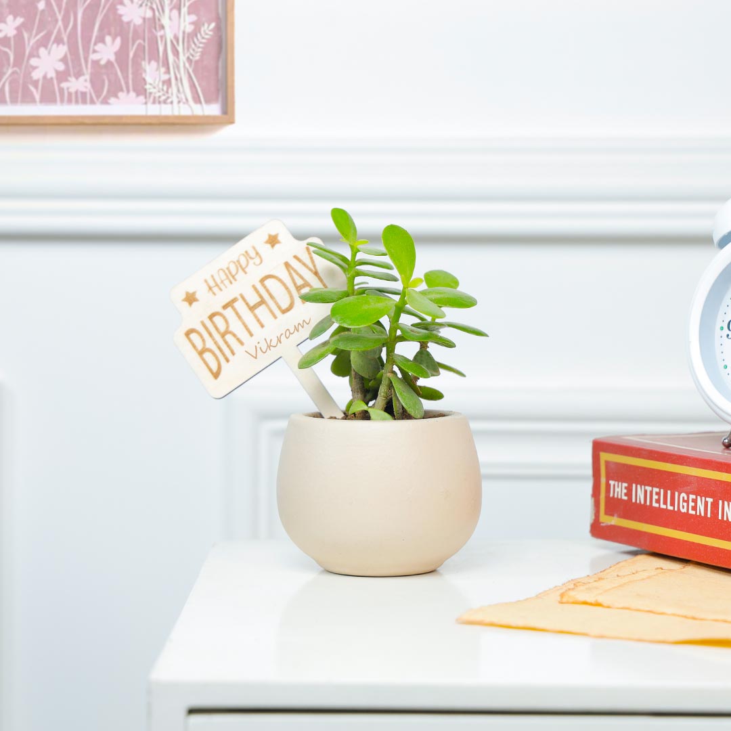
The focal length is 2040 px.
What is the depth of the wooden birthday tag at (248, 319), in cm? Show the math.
Edge pixels: (173, 289), (343, 415)
Real size ≈ 9.6 cm
Size in the image = √((343 − 173)² + (415 − 289)²) = 212 px
Depth = focal length × real size ÷ size in the image = 2040 × 9.6 ÷ 212 = 92.4 cm
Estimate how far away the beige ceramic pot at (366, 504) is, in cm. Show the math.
Edge pixels: (276, 494), (481, 494)
Real size ≈ 8.9 cm
Size in the image = 481 − 276 = 205 px
Depth = focal length × real size ÷ size in the image = 2040 × 8.9 ÷ 205 = 88.6 cm
